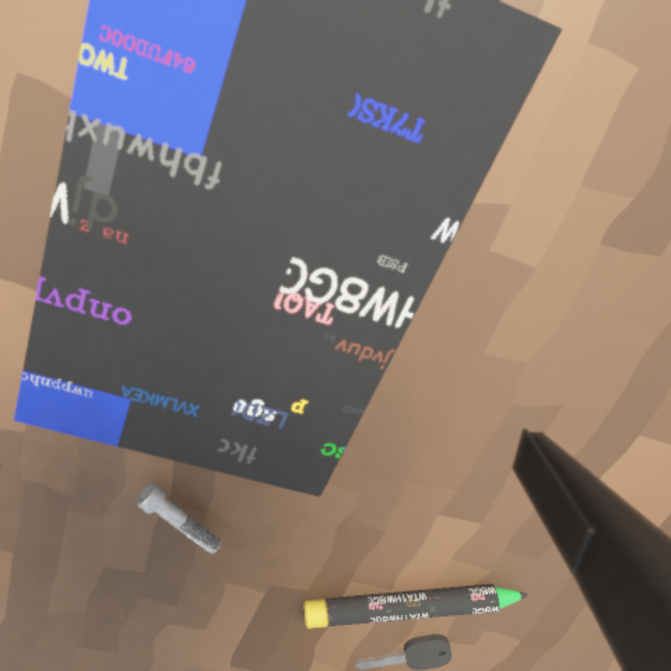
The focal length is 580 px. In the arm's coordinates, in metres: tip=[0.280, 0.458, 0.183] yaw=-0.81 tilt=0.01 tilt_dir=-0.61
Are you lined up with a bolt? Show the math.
Bolt: pixel (176, 516)
Where the gripper would land: (256, 260)
Offset right in the picture ≈ -0.036 m
Offset up in the picture ≈ -0.127 m
Picture right, in the arm's axes = (cos(yaw), sin(yaw)) = (cos(-0.81), sin(-0.81)) = (0.689, -0.724)
Picture up, in the arm's axes = (-sin(yaw), cos(yaw)) = (0.724, 0.689)
Move = offset right × picture right + offset up × picture up = -0.036 × (0.689, -0.724) + (-0.127) × (0.724, 0.689) = (-0.117, -0.061) m
New position = tip + move = (0.280, 0.458) + (-0.117, -0.061) = (0.163, 0.397) m
Distance to move = √((-0.117)² + (-0.061)²) = 0.132 m
Lined up (within 0.02 m)? 0.132 ≥ 0.02, so no
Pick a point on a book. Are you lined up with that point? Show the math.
Book: pixel (260, 217)
Where the gripper would land: (256, 260)
Offset right in the picture ≈ 0.001 m
Offset up in the picture ≈ 0.014 m
Picture right, in the arm's axes = (cos(yaw), sin(yaw)) = (cos(-0.81), sin(-0.81)) = (0.689, -0.724)
Picture up, in the arm's axes = (-sin(yaw), cos(yaw)) = (0.724, 0.689)
Move = offset right × picture right + offset up × picture up = 0.001 × (0.689, -0.724) + 0.014 × (0.724, 0.689) = (0.011, 0.009) m
New position = tip + move = (0.280, 0.458) + (0.011, 0.009) = (0.291, 0.467) m
Distance to move = √(0.011² + 0.009²) = 0.014 m
Lined up (within 0.02 m)? 0.014 < 0.02, so yes
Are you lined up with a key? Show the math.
Key: pixel (414, 654)
Where the gripper would land: (256, 260)
Offset right in the picture ≈ 0.087 m
Offset up in the picture ≈ -0.239 m
Picture right, in the arm's axes = (cos(yaw), sin(yaw)) = (cos(-0.81), sin(-0.81)) = (0.689, -0.724)
Picture up, in the arm's axes = (-sin(yaw), cos(yaw)) = (0.724, 0.689)
Move = offset right × picture right + offset up × picture up = 0.087 × (0.689, -0.724) + (-0.239) × (0.724, 0.689) = (-0.113, -0.228) m
New position = tip + move = (0.280, 0.458) + (-0.113, -0.228) = (0.167, 0.230) m
Distance to move = √((-0.113)² + (-0.228)²) = 0.254 m
Lined up (within 0.02 m)? 0.254 ≥ 0.02, so no
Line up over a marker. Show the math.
Marker: pixel (408, 605)
Where the gripper would land: (256, 260)
Offset right in the picture ≈ 0.077 m
Offset up in the picture ≈ -0.188 m
Picture right, in the arm's axes = (cos(yaw), sin(yaw)) = (cos(-0.81), sin(-0.81)) = (0.689, -0.724)
Picture up, in the arm's axes = (-sin(yaw), cos(yaw)) = (0.724, 0.689)
Move = offset right × picture right + offset up × picture up = 0.077 × (0.689, -0.724) + (-0.188) × (0.724, 0.689) = (-0.083, -0.185) m
New position = tip + move = (0.280, 0.458) + (-0.083, -0.185) = (0.197, 0.273) m
Distance to move = √((-0.083)² + (-0.185)²) = 0.203 m
Lined up to begin with (within 0.02 m)? 0.203 ≥ 0.02, so no
